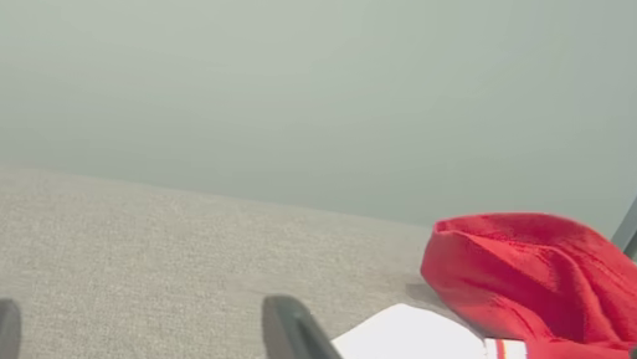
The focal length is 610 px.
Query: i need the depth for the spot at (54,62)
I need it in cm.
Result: 70.8 cm.
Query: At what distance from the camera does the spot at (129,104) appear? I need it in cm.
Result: 74.3 cm.
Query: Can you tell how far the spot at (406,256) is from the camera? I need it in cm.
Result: 44.6 cm.
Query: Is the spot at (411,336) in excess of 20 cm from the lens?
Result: Yep.
